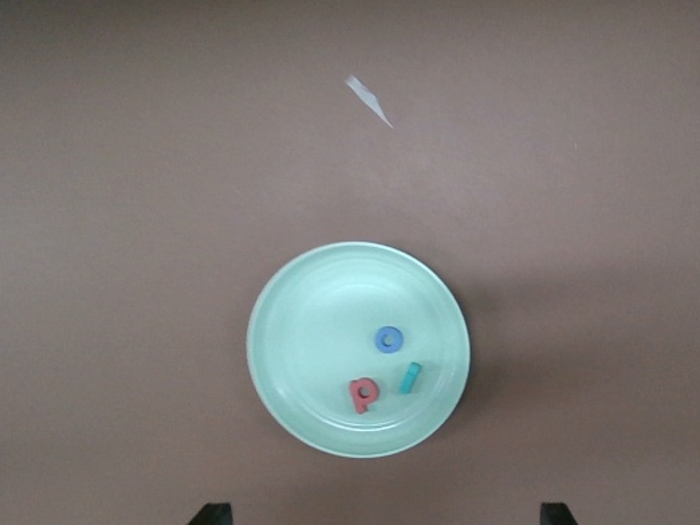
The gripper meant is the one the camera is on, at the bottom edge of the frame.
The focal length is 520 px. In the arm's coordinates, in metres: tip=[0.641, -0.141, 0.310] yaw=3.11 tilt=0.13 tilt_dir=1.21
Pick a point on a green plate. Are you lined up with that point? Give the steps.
Green plate: pixel (319, 312)
Spot straight below the gripper: (424, 313)
Offset right in the image ≈ -0.095 m
Offset up in the image ≈ 0.002 m
Image right, in the arm's axes = (cos(yaw), sin(yaw)) = (cos(3.11), sin(3.11)) = (-1.000, 0.032)
Image up, in the arm's axes = (-sin(yaw), cos(yaw)) = (-0.032, -1.000)
Move = offset right × image right + offset up × image up = -0.095 × (-1.000, 0.032) + 0.002 × (-0.032, -1.000) = (0.095, -0.005) m
Target = tip + move = (0.641, -0.141) + (0.095, -0.005) = (0.736, -0.146) m
Length of the move = √(0.095² + (-0.005)²) = 0.095 m
Lined up (within 0.02 m)? 0.095 ≥ 0.02, so no
